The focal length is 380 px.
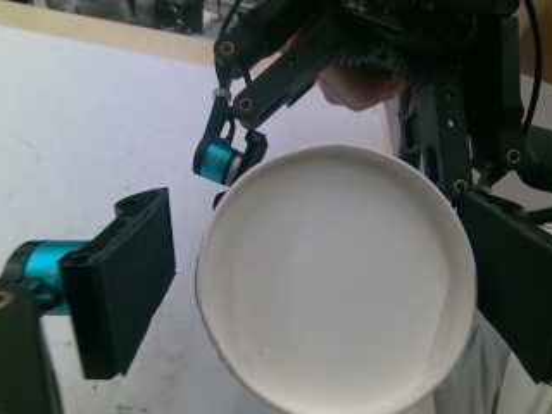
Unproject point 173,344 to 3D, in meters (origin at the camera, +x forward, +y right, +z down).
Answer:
(0.222, -0.061, 0.081)

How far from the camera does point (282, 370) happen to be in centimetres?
8.4

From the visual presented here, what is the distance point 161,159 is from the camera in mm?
330

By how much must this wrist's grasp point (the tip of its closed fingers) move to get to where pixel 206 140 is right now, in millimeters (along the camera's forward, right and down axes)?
(31, -37, -33)

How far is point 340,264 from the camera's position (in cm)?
9.0

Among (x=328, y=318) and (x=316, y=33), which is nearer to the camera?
(x=328, y=318)

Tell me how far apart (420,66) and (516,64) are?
0.033 meters

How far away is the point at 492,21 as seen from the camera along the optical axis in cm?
13.4

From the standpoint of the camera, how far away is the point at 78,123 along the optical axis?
0.348 metres

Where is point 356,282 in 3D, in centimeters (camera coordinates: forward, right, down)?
(8.9, 1.9, 1.8)

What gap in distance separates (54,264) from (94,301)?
1.5cm

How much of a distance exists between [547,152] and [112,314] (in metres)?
0.373

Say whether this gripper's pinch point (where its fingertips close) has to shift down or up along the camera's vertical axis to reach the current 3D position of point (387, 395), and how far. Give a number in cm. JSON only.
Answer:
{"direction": "down", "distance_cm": 3.5}

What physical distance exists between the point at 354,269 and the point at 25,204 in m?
0.277

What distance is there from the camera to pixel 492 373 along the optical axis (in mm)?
321

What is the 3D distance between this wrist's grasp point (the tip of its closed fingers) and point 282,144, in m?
0.271

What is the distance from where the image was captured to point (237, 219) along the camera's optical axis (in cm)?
9.1

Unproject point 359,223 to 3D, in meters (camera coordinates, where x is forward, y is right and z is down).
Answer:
(0.091, 0.020, 0.004)

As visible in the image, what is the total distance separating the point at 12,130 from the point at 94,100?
79 mm

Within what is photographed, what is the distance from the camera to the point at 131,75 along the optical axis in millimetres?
420

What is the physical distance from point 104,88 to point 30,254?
1.211 feet

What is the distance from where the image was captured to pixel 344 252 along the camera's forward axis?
0.296ft

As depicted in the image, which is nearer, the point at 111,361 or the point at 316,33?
the point at 111,361

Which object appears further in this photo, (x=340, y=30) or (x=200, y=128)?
(x=200, y=128)

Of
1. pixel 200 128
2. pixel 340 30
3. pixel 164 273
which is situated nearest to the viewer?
pixel 164 273

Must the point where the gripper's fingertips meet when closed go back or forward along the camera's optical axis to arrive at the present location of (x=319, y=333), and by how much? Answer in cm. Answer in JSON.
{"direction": "back", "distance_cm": 2.7}

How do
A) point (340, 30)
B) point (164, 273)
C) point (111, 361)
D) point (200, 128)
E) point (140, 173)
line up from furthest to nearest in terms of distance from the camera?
point (200, 128) > point (140, 173) > point (340, 30) > point (164, 273) > point (111, 361)
